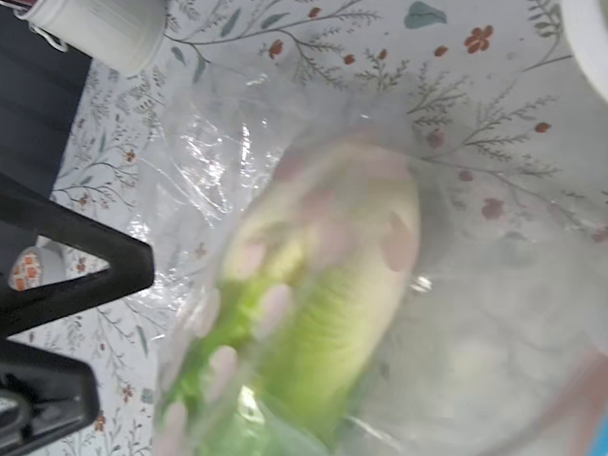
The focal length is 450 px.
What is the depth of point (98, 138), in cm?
53.8
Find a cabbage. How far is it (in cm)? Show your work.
Pixel: (318, 261)
Opposite edges: (216, 282), (373, 353)
Size in pixels = √((373 - 216)² + (353 - 282)²) = 172 px
Physical size ≈ 7.9 cm
Distance from the camera = focal length · physical size / size in pixels = 450 · 7.9 / 172 = 20.7 cm
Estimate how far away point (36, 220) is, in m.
0.138
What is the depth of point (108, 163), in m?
0.513
